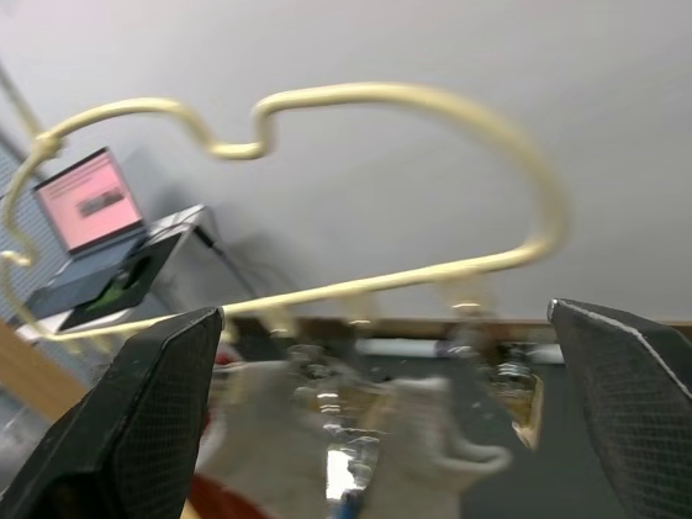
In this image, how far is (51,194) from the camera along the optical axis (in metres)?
1.260

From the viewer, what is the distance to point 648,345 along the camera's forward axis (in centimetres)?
7.3

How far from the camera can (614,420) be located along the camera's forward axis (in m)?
0.079

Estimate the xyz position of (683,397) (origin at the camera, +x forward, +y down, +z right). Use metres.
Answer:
(0.065, 0.019, 0.047)

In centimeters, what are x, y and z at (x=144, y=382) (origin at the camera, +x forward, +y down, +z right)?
(6.8, 1.8, -2.9)

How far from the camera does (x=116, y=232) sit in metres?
1.274

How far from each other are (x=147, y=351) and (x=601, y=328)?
78 millimetres

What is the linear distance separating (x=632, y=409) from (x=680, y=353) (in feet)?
0.037

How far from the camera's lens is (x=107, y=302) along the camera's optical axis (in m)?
1.021

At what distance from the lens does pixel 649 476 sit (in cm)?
7.0

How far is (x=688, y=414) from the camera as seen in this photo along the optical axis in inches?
2.53

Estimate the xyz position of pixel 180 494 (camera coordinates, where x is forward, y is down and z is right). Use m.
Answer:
(0.080, 0.040, -0.028)

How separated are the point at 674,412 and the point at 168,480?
7.5cm

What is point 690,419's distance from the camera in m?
0.064

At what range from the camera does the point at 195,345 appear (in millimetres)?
89

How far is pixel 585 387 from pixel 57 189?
142.1 cm

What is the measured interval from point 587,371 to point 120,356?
82 millimetres

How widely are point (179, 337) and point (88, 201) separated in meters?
1.340
